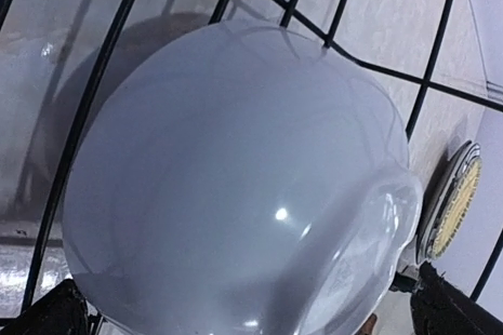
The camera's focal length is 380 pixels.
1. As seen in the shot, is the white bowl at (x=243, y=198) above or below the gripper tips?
above
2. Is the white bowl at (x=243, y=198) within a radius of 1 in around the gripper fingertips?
no
